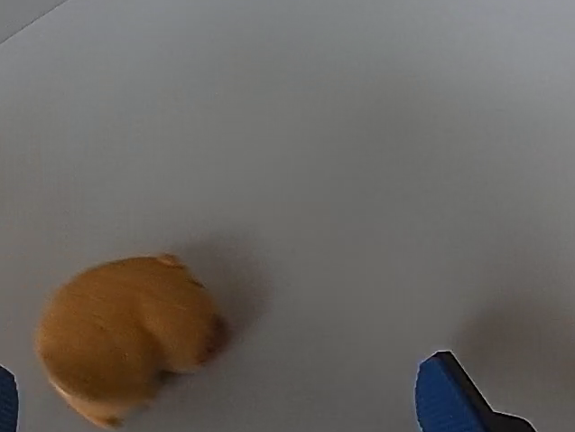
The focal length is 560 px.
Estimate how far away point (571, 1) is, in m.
0.210
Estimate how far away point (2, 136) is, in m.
0.229
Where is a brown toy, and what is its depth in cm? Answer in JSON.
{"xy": [136, 320], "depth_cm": 12.6}
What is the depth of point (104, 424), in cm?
13.2
